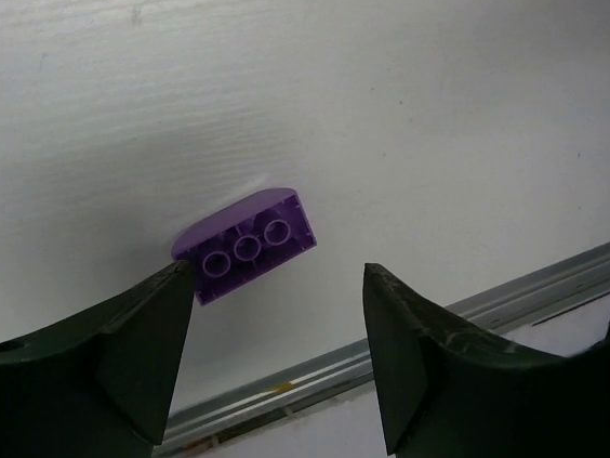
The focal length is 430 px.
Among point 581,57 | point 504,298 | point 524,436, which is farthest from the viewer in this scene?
point 504,298

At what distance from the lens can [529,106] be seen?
260mm

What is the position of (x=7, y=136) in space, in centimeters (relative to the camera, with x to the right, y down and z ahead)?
(-12.0, -3.7, 16.5)

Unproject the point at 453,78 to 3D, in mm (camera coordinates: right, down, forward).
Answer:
(81, -82, 233)

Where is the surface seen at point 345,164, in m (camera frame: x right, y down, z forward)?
(0.021, -0.035, 0.227)

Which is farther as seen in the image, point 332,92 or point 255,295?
point 255,295

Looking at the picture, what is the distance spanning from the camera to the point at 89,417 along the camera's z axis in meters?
0.075

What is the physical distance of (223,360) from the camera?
0.242 meters

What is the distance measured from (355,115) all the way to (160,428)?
16.7 centimetres

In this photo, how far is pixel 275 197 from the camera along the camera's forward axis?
0.201 metres

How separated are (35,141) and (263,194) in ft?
0.330

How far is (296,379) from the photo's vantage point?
10.63 inches

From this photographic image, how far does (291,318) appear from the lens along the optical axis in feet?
0.821

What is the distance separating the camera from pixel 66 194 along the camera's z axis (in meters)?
0.180

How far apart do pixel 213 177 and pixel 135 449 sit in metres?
0.130

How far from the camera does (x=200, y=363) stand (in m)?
0.237

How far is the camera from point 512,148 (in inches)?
10.50

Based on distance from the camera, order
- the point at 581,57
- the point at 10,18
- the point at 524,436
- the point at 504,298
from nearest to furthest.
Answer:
the point at 524,436 < the point at 10,18 < the point at 581,57 < the point at 504,298

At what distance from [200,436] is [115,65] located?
21.4cm

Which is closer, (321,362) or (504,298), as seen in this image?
(321,362)

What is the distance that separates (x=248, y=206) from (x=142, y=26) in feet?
0.290

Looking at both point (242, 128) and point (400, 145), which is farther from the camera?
point (400, 145)

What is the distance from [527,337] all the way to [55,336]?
1.132ft
